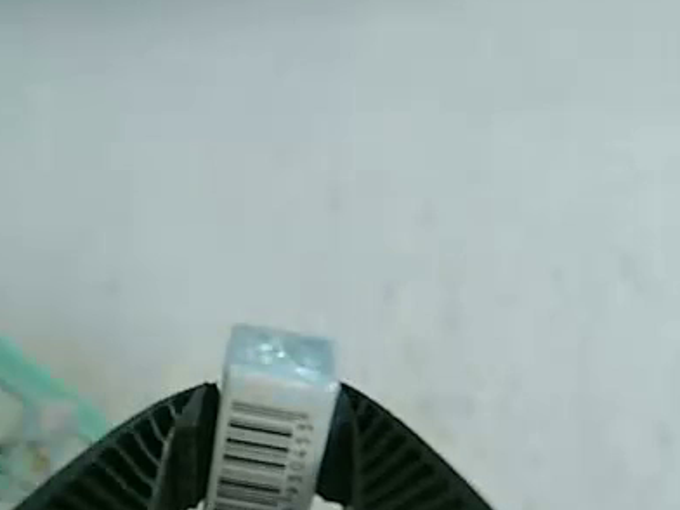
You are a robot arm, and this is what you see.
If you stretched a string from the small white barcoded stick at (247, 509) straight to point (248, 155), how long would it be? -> 0.28 m
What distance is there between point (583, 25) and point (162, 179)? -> 0.22 m
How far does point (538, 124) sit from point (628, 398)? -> 0.14 m
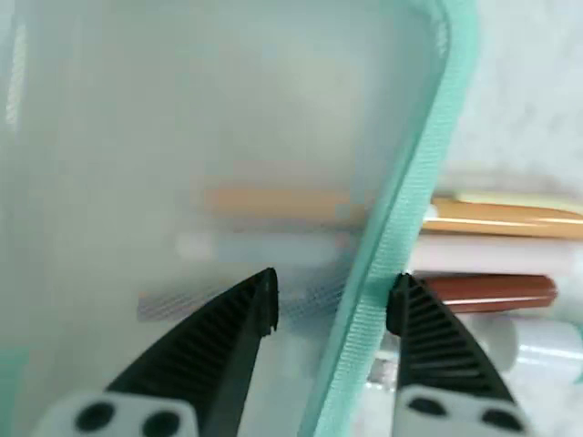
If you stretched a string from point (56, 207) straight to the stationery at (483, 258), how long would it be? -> 0.16 m
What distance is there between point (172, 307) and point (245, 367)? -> 0.06 m
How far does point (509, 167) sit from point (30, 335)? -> 0.19 m
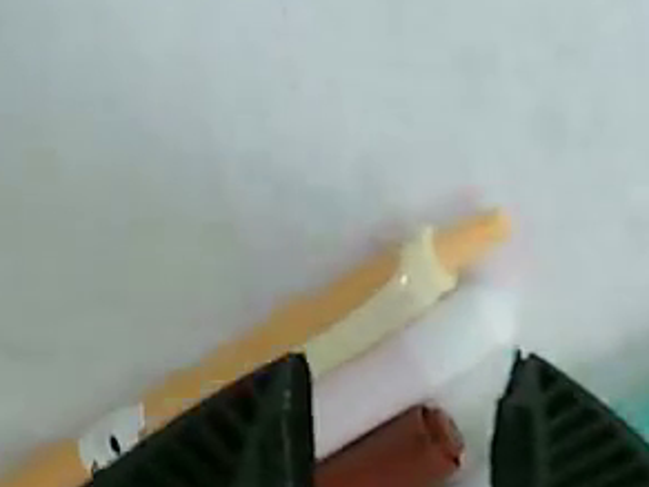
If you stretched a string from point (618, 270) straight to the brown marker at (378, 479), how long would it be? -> 0.06 m
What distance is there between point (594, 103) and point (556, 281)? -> 0.03 m
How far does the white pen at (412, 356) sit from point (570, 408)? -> 0.05 m
